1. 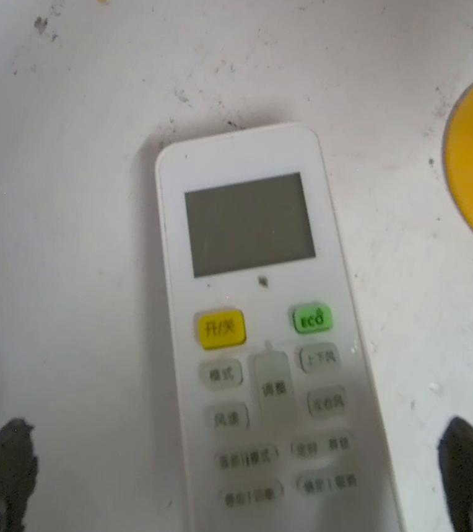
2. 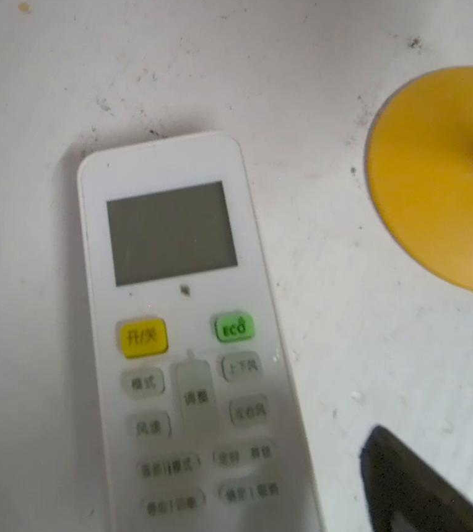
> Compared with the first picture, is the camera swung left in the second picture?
no
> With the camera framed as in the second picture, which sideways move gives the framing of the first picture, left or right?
left
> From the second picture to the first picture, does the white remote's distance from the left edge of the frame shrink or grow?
grow
